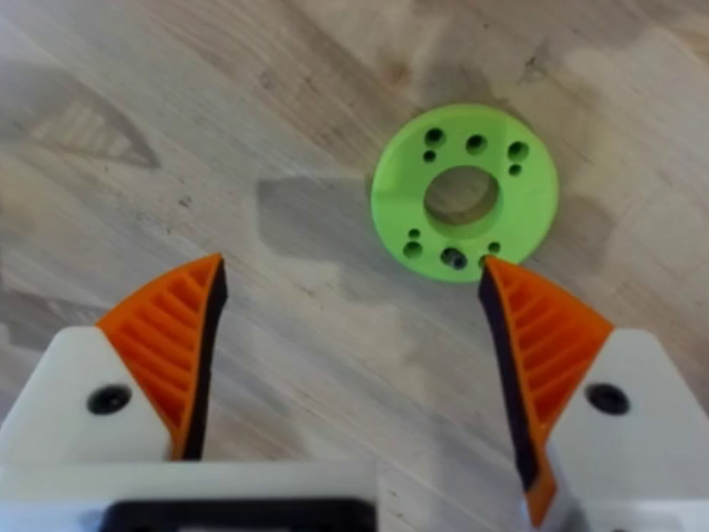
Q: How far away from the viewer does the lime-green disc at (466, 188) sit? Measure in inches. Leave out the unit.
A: 11.1
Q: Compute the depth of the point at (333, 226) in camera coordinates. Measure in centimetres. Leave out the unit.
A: 30.0
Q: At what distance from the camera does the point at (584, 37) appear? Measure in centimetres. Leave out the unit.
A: 24.9
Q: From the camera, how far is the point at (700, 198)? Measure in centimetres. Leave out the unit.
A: 27.8
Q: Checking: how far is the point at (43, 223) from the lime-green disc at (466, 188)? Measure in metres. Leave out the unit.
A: 0.244
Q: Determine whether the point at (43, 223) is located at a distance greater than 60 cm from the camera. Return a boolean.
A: False
